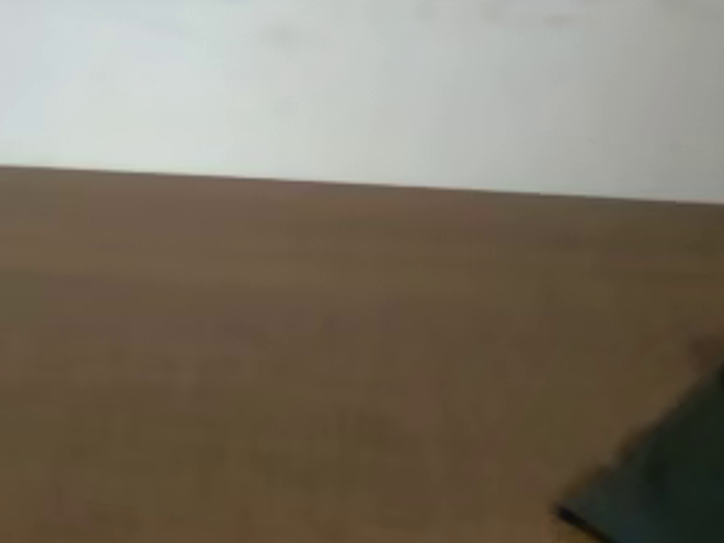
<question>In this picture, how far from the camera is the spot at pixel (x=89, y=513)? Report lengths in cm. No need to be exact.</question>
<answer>34 centimetres</answer>
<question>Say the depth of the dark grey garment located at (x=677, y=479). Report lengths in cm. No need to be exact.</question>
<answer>38 centimetres</answer>
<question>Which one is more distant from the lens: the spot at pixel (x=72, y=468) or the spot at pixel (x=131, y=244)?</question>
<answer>the spot at pixel (x=131, y=244)</answer>
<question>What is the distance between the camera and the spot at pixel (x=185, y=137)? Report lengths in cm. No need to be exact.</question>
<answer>62 centimetres</answer>
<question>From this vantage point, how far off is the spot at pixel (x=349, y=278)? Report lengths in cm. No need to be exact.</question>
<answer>52 centimetres</answer>
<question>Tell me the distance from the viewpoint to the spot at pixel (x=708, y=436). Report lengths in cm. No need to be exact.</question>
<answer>41 centimetres</answer>
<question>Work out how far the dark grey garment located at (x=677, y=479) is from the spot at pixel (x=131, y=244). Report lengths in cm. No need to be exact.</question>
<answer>32 centimetres</answer>
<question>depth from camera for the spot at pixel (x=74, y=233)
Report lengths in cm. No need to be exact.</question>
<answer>55 centimetres</answer>
